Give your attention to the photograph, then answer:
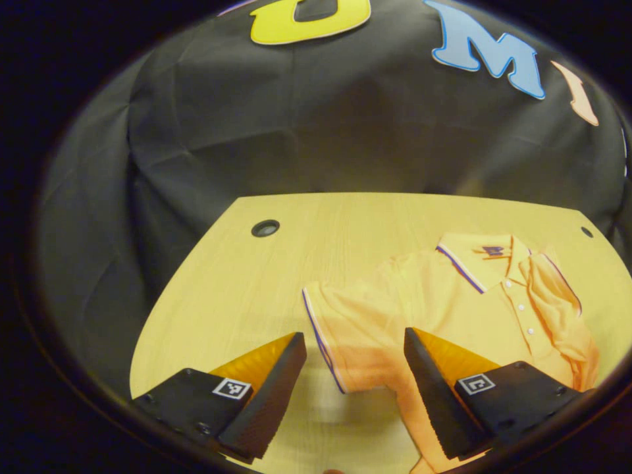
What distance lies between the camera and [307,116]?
14.85 inches

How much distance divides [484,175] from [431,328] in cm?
44.9

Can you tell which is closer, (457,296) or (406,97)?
(457,296)

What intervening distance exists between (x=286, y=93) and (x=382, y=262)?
1.394 ft

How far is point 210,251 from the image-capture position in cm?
36.4

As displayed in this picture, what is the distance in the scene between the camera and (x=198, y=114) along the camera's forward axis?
1.257ft

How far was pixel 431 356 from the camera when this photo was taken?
0.087m

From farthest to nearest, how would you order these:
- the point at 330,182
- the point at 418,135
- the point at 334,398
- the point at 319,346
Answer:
the point at 330,182 > the point at 418,135 > the point at 319,346 > the point at 334,398

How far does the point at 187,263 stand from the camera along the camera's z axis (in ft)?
1.121

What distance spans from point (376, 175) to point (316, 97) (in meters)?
0.240

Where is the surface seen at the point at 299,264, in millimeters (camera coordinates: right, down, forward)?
(-25, 46, 314)

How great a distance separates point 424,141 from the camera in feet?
1.199

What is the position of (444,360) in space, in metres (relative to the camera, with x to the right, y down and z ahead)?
(0.066, 0.077, 0.080)

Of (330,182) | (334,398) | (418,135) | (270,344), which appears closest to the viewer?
(270,344)

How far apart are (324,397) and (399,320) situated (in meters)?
0.129

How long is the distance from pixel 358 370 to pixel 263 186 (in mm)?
481

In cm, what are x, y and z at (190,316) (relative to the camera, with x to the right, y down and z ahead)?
(-18.7, 12.5, 24.6)

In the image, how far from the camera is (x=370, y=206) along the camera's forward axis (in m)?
0.426

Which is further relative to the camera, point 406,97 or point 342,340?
point 406,97

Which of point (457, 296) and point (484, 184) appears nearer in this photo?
point (457, 296)

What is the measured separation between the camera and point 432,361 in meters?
0.082

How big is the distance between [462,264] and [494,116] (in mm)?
411

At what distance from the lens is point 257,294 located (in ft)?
0.895
